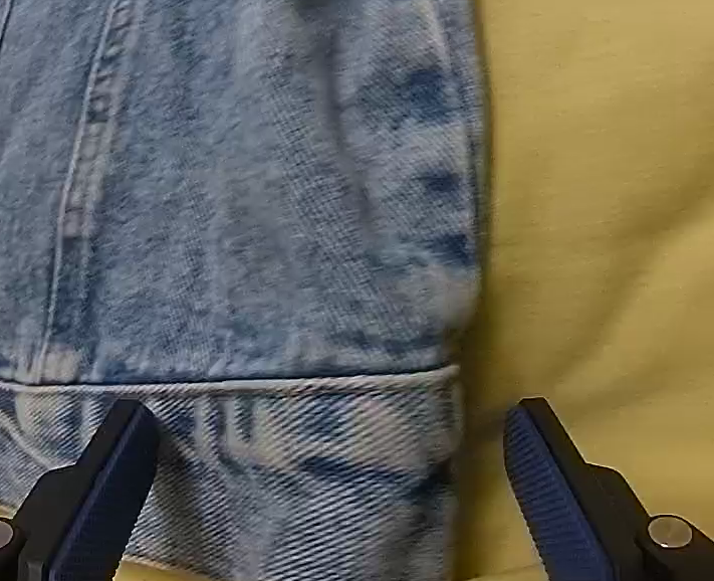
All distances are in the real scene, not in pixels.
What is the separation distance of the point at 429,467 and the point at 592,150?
0.199ft

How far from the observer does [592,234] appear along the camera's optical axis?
101 mm

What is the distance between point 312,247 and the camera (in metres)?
0.097

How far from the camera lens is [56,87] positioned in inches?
5.96

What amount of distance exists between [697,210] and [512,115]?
38 mm

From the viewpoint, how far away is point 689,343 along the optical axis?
0.093m

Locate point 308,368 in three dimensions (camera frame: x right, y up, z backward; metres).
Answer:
(-0.007, -0.012, -0.092)

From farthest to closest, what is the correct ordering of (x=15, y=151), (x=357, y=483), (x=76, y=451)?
1. (x=15, y=151)
2. (x=76, y=451)
3. (x=357, y=483)

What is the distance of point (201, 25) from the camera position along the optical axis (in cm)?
13.5

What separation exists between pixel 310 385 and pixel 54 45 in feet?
0.442

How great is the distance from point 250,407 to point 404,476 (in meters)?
0.027

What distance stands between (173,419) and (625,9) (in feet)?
0.384

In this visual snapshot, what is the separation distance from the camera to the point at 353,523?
8.6cm

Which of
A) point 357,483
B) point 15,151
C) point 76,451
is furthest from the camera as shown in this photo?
point 15,151

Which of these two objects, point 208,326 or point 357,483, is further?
point 208,326

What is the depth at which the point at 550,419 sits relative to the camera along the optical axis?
0.096m

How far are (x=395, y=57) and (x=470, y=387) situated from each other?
60 mm

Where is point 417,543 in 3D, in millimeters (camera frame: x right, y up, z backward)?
(10, -39, -91)

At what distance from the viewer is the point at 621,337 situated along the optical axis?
0.098m

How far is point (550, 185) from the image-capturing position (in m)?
0.104

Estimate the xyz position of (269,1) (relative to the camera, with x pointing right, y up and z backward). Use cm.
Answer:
(-1.7, 5.5, -10.9)

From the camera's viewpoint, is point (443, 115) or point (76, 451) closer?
point (443, 115)

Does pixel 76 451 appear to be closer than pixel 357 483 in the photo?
No
